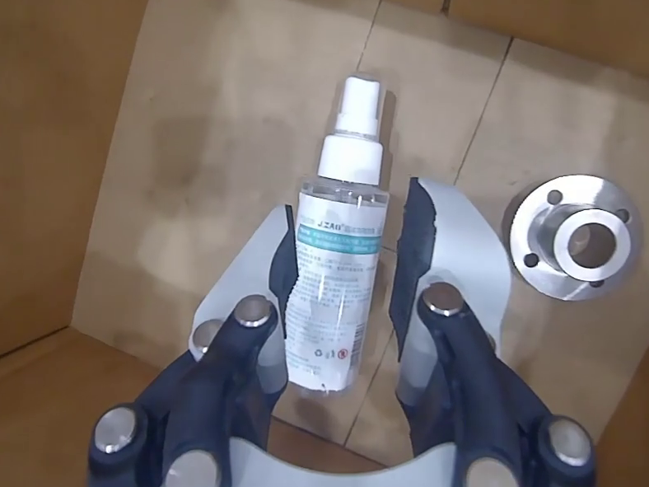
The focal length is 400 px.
Question: To move the view from the spray bottle at x=342, y=212 over to the round metal flange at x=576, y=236, should the frame pan left or right?
Answer: Right

Question: In the picture, is moving to the round metal flange from the centre a move away from or towards the left edge?
Answer: Away from

